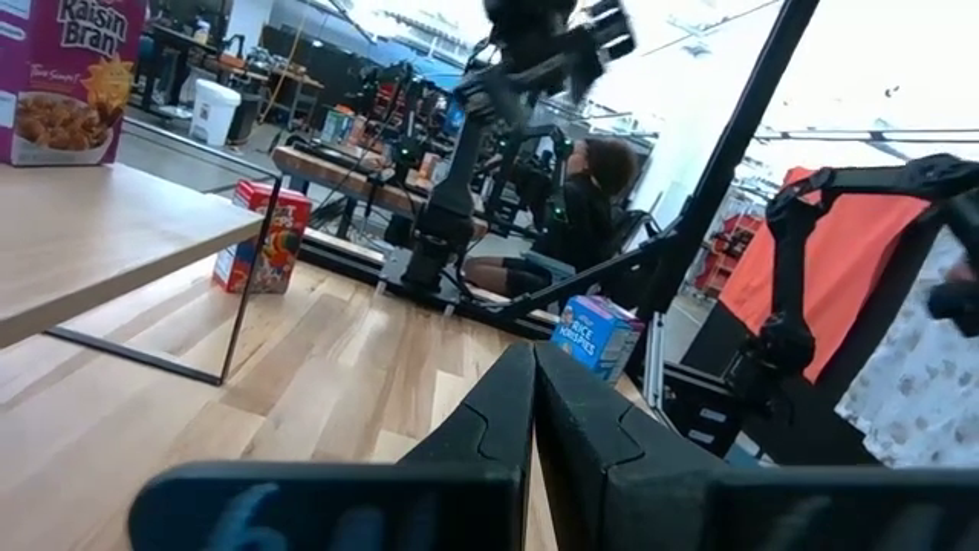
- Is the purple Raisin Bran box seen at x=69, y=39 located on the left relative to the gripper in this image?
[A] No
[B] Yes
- [B]
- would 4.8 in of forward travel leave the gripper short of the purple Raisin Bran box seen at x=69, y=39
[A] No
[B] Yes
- [B]
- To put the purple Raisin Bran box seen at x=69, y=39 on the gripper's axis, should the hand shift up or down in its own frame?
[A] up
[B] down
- [A]
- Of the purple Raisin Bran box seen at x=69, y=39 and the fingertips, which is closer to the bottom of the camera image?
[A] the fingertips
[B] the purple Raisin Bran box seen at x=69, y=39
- [A]
